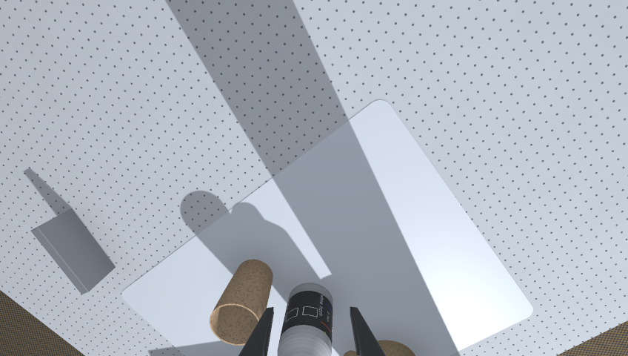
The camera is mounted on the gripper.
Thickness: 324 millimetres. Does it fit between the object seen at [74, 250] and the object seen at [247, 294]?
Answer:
No
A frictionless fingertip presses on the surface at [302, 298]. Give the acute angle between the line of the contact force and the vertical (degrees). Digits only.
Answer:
90
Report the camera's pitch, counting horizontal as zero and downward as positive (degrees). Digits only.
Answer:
70
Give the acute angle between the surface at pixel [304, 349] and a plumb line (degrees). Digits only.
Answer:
32
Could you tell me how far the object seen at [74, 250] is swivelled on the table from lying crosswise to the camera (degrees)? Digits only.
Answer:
65
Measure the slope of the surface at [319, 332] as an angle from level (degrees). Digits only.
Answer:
90
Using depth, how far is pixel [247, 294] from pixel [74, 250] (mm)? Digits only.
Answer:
208
